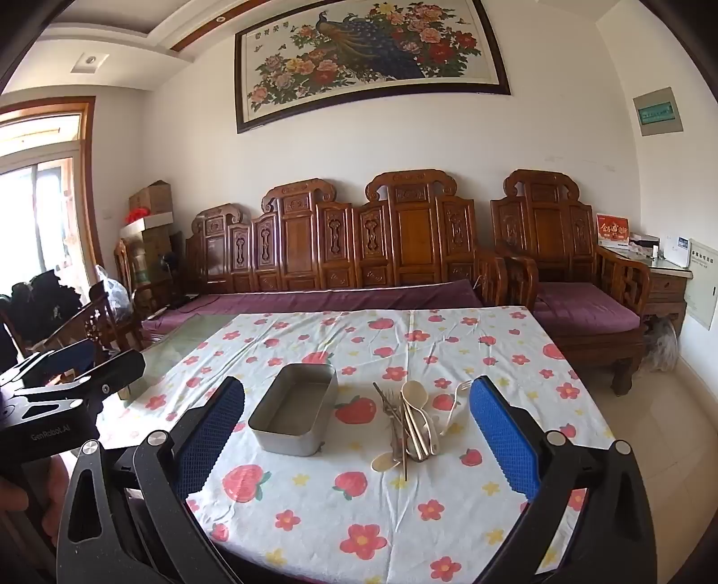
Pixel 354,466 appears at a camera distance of 38 centimeters.
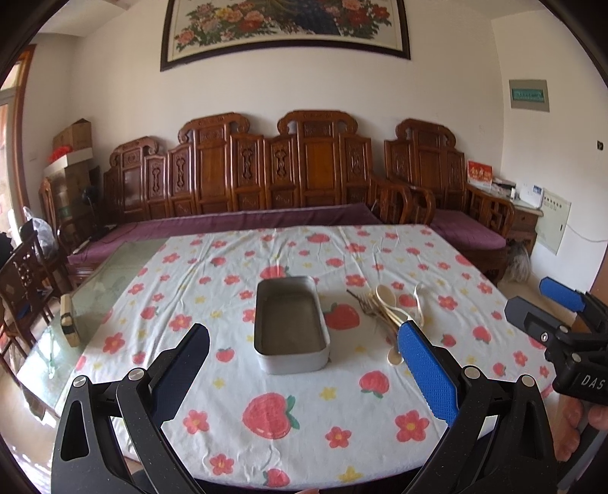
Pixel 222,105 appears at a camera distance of 125 centimeters.
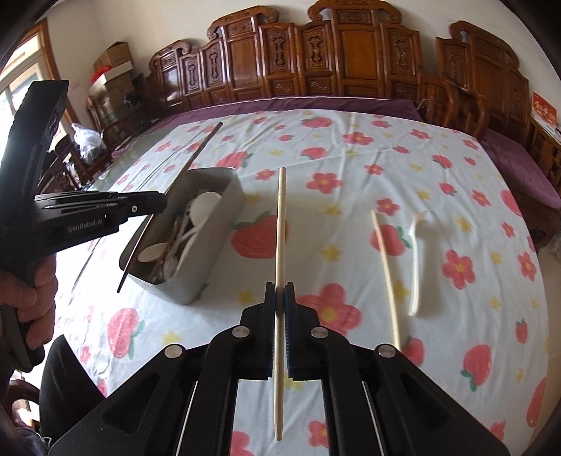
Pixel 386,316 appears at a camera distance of 19 centimeters.
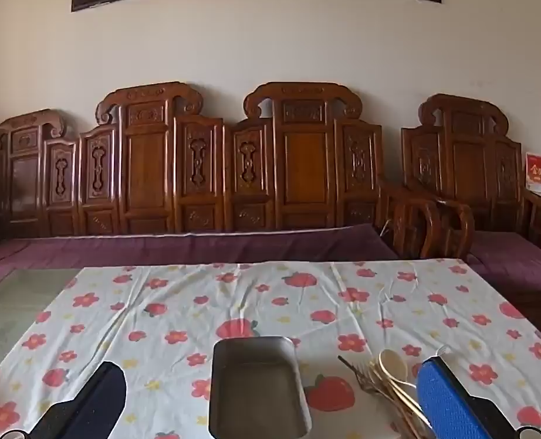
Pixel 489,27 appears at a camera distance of 143 centimeters.
